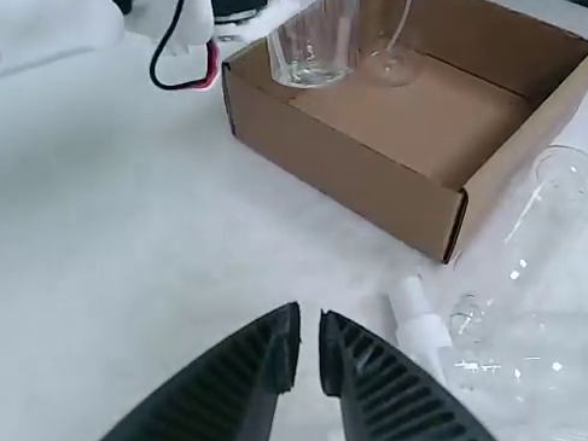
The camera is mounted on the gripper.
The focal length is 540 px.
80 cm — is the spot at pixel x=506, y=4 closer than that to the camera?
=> yes
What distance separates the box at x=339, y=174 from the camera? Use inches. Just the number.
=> 11.1
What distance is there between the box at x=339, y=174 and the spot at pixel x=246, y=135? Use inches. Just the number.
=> 2.8
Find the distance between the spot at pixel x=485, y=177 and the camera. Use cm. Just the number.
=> 23.8
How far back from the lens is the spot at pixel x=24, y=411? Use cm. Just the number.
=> 23.5
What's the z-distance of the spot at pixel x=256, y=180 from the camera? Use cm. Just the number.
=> 31.8
